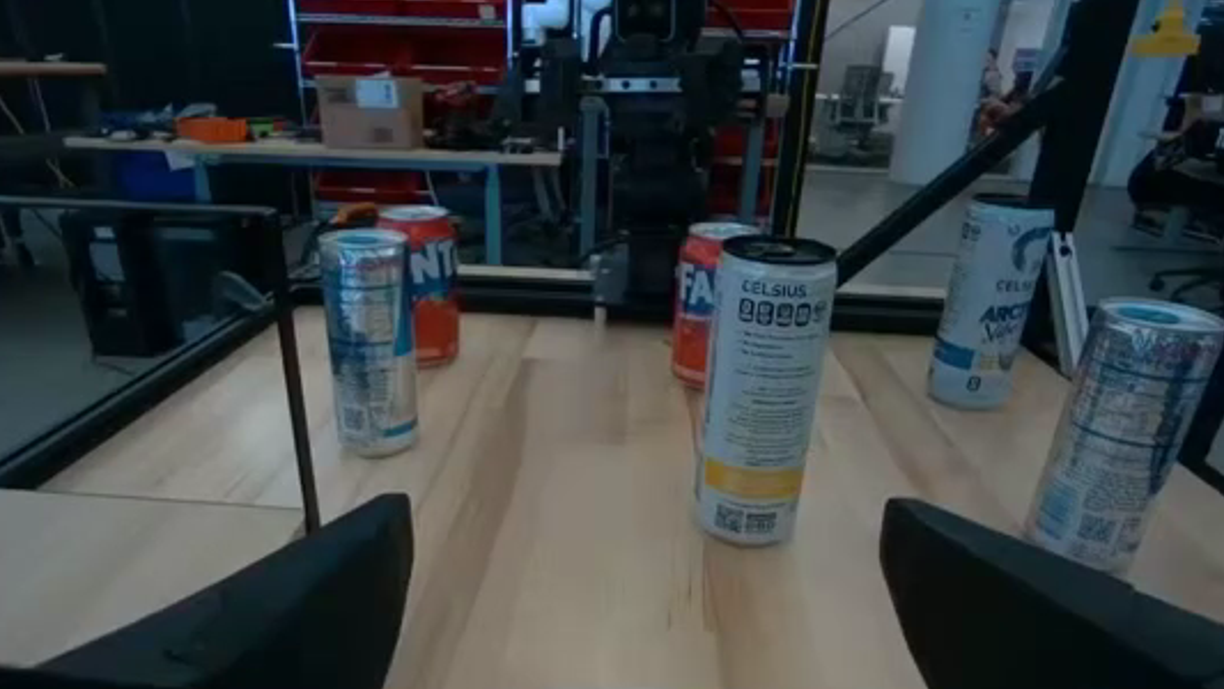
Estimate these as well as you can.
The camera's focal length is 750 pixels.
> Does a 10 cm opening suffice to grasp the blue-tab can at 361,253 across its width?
yes
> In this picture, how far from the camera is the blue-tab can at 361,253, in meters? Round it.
~0.44 m
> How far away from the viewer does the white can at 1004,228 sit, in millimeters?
~521 mm
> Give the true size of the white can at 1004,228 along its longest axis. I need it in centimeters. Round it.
~16 cm
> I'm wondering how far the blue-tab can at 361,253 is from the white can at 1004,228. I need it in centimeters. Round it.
~44 cm
